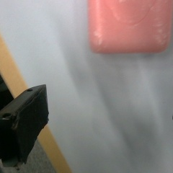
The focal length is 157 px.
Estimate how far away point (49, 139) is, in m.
0.171
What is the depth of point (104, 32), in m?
0.100
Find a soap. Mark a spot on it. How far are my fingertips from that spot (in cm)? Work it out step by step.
Where the fingertips would meet: at (107, 95), depth ≈ 11.2 cm
Soap: at (130, 24), depth ≈ 9.6 cm
Forward = object depth - fingertip depth = 9.6 - 11.2 = -1.6 cm
Right of the fingertips ≈ 1.3 cm
Down from the fingertips ≈ -4.5 cm
Straight-line distance = sqrt(forward^2 + right^2 + down^2) = sqrt((-1.6)^2 + 1.3^2 + (-4.5)^2) = 4.9 cm
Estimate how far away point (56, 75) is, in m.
0.143
